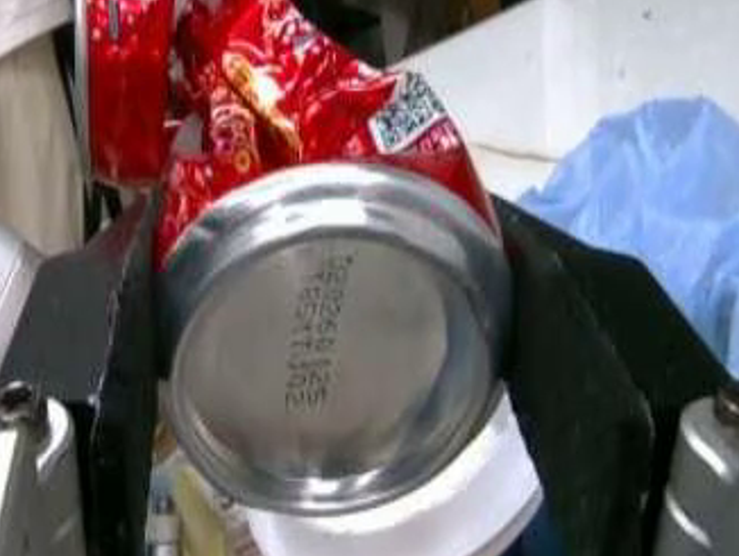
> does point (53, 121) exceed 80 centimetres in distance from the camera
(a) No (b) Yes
b
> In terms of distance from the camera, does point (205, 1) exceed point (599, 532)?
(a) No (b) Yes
b
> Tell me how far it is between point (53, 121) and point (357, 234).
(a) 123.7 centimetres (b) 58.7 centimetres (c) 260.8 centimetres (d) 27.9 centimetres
a
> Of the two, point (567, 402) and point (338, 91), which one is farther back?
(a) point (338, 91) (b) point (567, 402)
a
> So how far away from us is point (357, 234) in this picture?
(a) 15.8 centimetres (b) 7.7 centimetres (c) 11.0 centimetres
c
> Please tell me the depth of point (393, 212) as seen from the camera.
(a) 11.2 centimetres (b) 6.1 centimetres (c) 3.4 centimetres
a
